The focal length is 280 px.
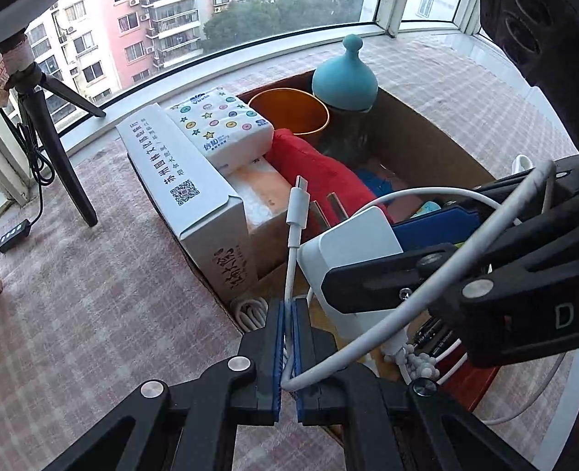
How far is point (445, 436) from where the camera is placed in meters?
0.046

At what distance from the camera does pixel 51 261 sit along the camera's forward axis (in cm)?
23.2

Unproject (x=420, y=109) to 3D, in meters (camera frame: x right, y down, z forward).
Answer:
(0.224, -0.214, 0.409)

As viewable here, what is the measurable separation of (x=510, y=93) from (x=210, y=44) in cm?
79.9

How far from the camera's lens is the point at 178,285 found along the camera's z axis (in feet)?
0.775

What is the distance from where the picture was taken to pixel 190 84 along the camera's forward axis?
382 millimetres

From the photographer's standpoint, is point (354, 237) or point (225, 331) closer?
point (354, 237)

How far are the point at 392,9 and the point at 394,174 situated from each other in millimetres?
593

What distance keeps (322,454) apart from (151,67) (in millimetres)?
530

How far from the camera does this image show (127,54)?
303 millimetres

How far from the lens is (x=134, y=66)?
32.7 cm

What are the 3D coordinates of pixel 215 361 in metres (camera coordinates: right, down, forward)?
(-0.060, 0.102, 0.207)

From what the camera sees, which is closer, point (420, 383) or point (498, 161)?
point (420, 383)

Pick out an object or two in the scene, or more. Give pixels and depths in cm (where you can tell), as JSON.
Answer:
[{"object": "pale pink checked cloth", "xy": [63, 335], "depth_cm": 19.7}, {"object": "black tripod", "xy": [55, 144], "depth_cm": 19.7}, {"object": "small black controller", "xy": [13, 236]}]

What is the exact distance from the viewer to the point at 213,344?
214 millimetres

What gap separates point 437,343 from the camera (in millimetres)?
212

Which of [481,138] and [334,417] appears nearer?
[334,417]

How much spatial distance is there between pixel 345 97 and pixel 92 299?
0.999 ft
